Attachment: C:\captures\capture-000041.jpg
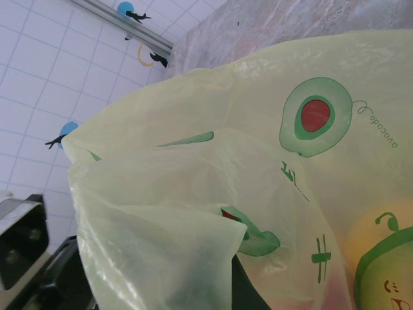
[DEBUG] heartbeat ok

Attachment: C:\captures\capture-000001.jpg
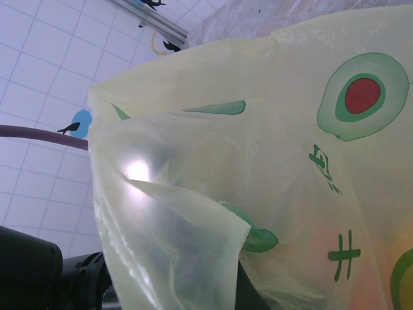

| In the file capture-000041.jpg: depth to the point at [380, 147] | 0.206m |
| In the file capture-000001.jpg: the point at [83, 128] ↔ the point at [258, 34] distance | 0.532m |
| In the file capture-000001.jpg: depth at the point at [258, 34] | 0.439m |
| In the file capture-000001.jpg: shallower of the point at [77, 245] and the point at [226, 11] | The point at [226, 11] |
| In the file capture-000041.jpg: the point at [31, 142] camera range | 0.659m |
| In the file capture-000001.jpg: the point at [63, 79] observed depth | 0.671m |
